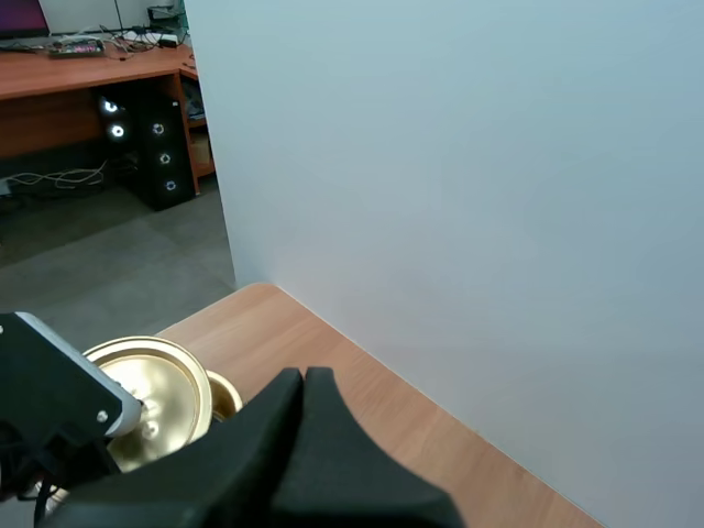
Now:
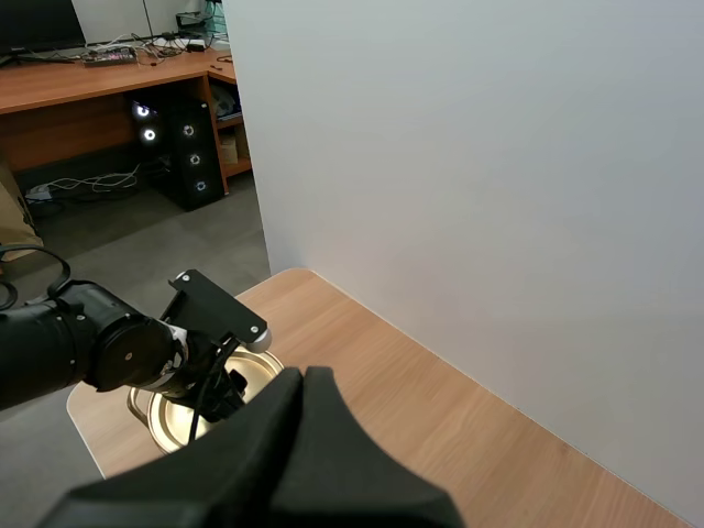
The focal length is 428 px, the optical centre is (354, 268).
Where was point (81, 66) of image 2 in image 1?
[45, 57]
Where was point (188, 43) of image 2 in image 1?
[160, 38]
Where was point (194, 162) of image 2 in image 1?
[163, 161]
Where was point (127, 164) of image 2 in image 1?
[92, 160]
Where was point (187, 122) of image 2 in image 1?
[157, 120]
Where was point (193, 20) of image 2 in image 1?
[165, 14]
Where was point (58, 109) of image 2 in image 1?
[19, 101]
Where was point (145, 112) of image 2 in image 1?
[113, 108]
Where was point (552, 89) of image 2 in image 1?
[510, 130]
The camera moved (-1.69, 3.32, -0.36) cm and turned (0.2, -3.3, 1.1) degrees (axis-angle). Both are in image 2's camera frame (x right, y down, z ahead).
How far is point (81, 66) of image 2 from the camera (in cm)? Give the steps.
Match in image 1: (45, 57)
Lens distortion: small
Corrected for the turn = (45, 57) rotated by (-0.2, 3.3, -1.1) degrees = (78, 72)
Disparity in y = 72 − 66 = 6 px, too small to triangulate
Depth ≈ 210.4 cm
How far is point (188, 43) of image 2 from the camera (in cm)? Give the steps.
Match in image 1: (160, 38)
Lens distortion: small
Corrected for the turn = (160, 38) rotated by (-0.2, 3.3, -1.1) degrees = (185, 49)
Disparity in y = 49 − 43 = 6 px, too small to triangulate
Depth ≈ 241.1 cm
